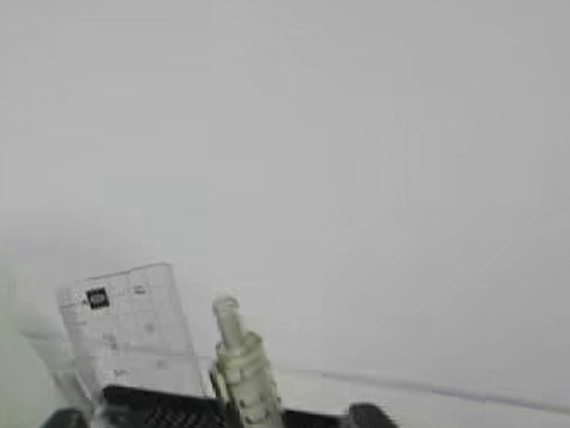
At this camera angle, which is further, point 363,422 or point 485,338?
point 485,338

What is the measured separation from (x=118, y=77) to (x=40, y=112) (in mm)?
53

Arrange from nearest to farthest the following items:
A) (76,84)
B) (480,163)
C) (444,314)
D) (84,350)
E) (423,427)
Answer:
(84,350) → (423,427) → (444,314) → (480,163) → (76,84)

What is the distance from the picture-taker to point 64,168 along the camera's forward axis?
0.461 metres

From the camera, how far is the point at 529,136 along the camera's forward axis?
1.382 ft

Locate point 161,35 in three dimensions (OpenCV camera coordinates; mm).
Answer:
(-80, -116, 545)

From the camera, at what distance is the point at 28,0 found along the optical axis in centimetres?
60.8

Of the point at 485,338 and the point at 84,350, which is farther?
the point at 485,338

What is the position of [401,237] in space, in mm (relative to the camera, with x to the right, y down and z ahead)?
(52, 11, 386)

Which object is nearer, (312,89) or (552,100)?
(552,100)

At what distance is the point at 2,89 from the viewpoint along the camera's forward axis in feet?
1.732

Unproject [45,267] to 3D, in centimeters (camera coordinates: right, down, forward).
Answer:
(-11.8, 2.7, 40.7)

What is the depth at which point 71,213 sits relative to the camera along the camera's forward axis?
432 mm

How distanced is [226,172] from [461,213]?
0.121m

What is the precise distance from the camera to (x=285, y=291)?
372mm

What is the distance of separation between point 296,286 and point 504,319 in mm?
88

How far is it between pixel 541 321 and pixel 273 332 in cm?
10.8

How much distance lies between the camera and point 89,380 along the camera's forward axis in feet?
0.677

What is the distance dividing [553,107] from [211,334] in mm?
208

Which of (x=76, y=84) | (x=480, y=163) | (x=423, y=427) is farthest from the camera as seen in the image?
(x=76, y=84)

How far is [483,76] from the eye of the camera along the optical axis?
18.16 inches

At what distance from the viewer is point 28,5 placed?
60.3 centimetres

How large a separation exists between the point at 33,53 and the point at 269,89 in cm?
17.6
